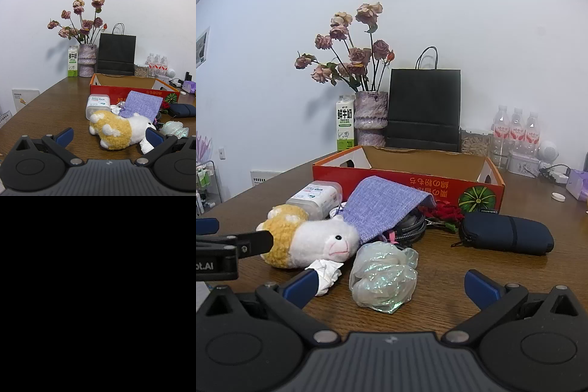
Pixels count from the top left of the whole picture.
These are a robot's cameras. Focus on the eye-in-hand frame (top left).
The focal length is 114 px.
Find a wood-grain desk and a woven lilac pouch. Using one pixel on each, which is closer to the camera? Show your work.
Wood-grain desk: at (50, 108), depth ≈ 33.7 cm
Woven lilac pouch: at (142, 105), depth ≈ 30.0 cm
Compare the depths: 30.0 < 33.7
Closer to the camera: woven lilac pouch
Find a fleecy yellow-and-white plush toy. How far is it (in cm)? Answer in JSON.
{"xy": [118, 130], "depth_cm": 18.1}
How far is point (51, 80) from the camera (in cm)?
90.7
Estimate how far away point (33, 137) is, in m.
0.21
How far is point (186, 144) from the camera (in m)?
0.07
